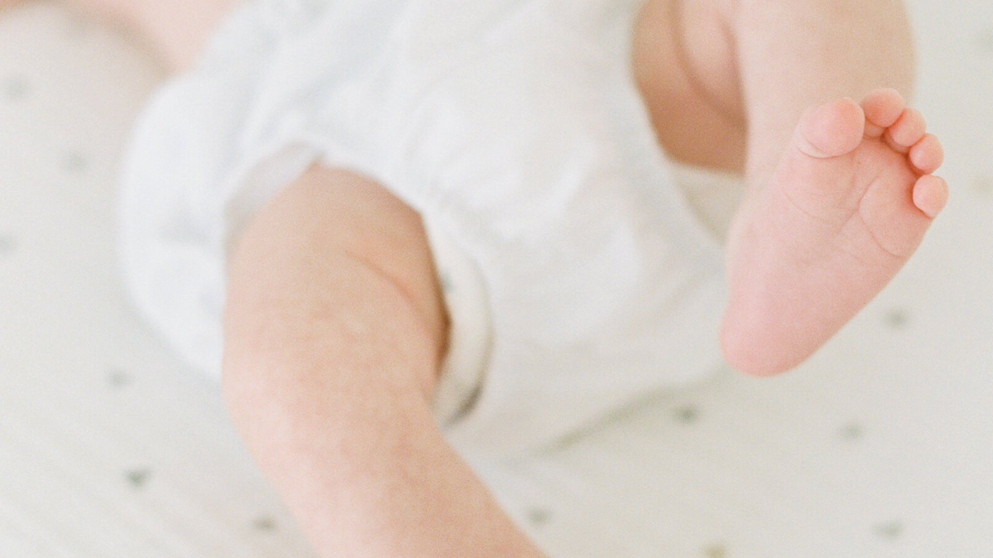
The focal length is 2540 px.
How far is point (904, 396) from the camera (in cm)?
69.8
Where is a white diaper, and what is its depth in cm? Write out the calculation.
Location: (455, 135)
Opposite edges: (232, 15), (719, 311)
Size in the image = sqrt((719 - 232)^2 + (311 - 15)^2) = 570 px
Actual size ≈ 15.5 cm
Distance = focal length * actual size / size in the image = 2540 * 15.5 / 570 = 69.1 cm
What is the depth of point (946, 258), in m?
0.730
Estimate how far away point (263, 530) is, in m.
0.675
